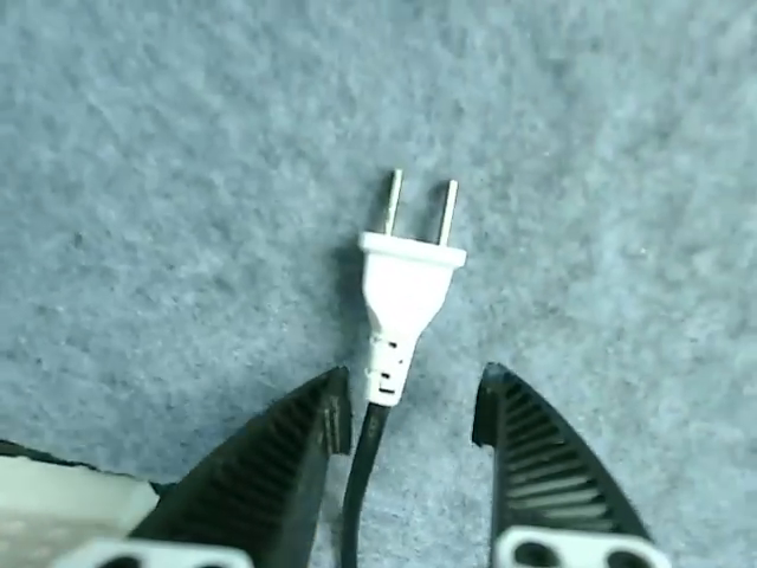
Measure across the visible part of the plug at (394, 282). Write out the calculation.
Physical size ≈ 1.8 cm
Edge pixels: (365, 269), (442, 305)
Size in pixels = √((442 - 365)² + (305 - 269)²) = 85 px
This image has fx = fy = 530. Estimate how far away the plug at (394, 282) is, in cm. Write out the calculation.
Distance = focal length × physical size / size in pixels = 530 × 1.8 / 85 = 11.2 cm
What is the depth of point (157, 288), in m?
0.127
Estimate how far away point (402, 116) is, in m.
0.114
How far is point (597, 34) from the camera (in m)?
0.110
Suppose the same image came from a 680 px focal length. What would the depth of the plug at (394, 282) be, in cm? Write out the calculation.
Distance = focal length × physical size / size in pixels = 680 × 1.8 / 85 = 14.4 cm
